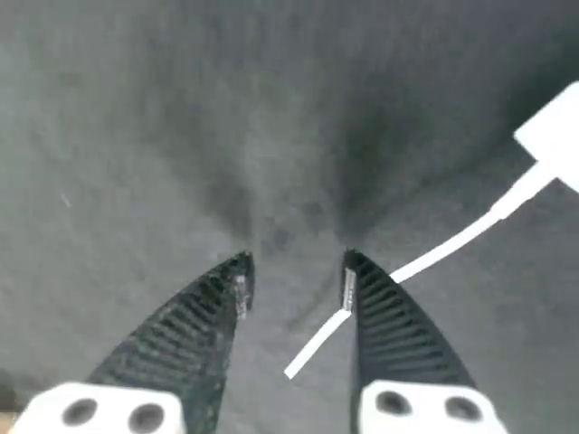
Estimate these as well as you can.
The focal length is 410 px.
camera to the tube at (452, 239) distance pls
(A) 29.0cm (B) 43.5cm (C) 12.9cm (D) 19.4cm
C
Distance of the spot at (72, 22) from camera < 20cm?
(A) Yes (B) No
A
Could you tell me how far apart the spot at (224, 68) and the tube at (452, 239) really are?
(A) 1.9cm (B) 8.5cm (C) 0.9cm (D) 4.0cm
B
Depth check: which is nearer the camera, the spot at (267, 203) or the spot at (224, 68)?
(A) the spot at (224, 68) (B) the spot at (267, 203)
A
